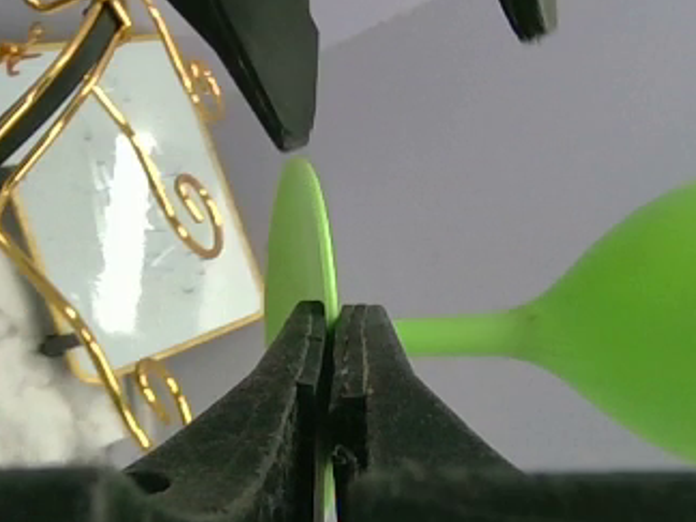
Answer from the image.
Q1. The surface at (514,207) vs the surface at (295,273): is the first one farther from the camera?
A1. Yes.

Q2. I'd like the distance from the camera to the surface at (422,185). Measure in metres. No need to be exact.
A2. 0.83 m.

Q3. Tell me if the surface at (297,41) is beyond 0.51 m from the camera.
A3. No.

Q4. Less than 1.1 m from the camera: is that where the surface at (52,153) is?
A4. Yes.

